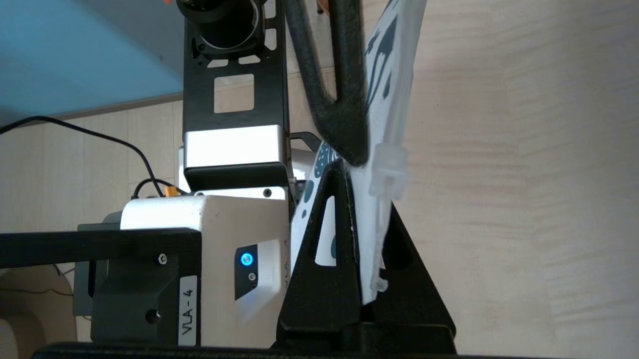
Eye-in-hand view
point (564,178)/point (154,80) farther from lens	Point (154,80).
point (144,174)/point (597,16) farther from lens	Point (144,174).
point (283,272)/point (72,217) farther from lens	Point (72,217).
depth at point (145,133)	52.6 inches.
